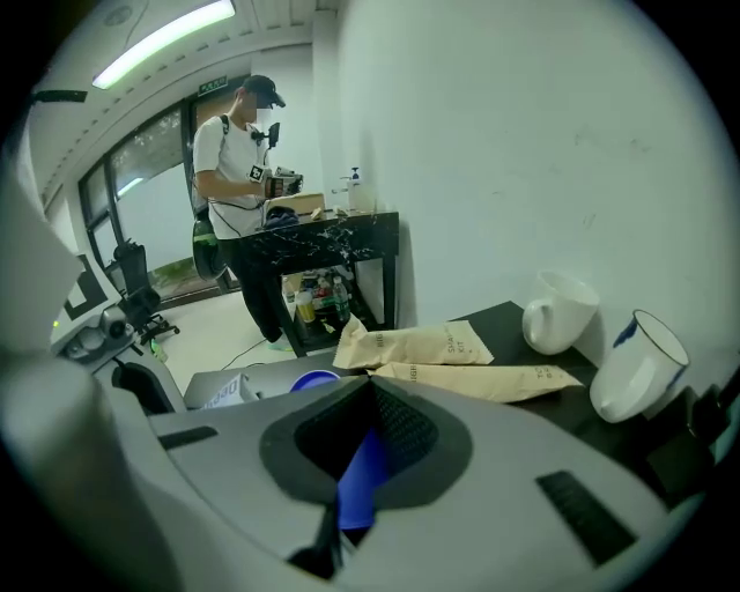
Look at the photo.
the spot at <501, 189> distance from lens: 208 millimetres
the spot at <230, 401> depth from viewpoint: 102 millimetres
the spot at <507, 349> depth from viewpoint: 169 millimetres
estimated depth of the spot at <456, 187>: 295 millimetres
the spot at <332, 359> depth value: 179 millimetres
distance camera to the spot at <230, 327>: 1211 millimetres
